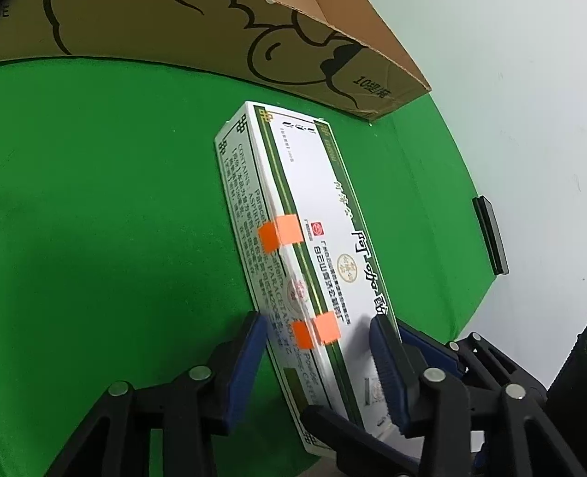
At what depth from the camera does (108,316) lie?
93mm

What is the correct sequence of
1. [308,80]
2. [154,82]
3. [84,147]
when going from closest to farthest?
[84,147]
[154,82]
[308,80]

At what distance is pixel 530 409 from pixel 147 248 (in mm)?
154

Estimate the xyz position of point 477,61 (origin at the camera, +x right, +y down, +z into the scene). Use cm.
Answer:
(45.0, -45.5, 49.5)

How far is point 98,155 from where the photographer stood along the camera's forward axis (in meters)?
0.107

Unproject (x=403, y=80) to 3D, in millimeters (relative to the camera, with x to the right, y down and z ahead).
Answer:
(94, -142, 209)

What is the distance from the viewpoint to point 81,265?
92 mm

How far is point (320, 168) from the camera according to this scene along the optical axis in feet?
0.467

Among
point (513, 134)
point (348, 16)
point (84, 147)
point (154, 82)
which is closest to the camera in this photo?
point (84, 147)

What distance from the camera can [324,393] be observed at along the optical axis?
0.350ft

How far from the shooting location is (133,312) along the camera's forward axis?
101 mm

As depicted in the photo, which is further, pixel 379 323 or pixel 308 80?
pixel 308 80

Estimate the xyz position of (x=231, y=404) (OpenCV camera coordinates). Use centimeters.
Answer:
(-1.8, 4.6, 6.8)

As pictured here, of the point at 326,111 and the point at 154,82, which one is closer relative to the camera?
the point at 154,82

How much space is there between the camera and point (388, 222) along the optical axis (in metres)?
0.244

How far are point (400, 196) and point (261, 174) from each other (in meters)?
0.200

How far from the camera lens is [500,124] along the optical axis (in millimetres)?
490

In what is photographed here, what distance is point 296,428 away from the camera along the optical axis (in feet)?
0.412

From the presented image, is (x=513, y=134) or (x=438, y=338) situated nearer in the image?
(x=438, y=338)

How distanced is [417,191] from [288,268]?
0.835ft

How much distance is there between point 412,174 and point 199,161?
10.50 inches

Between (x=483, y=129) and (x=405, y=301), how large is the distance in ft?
1.842

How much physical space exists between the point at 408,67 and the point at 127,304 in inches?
12.72
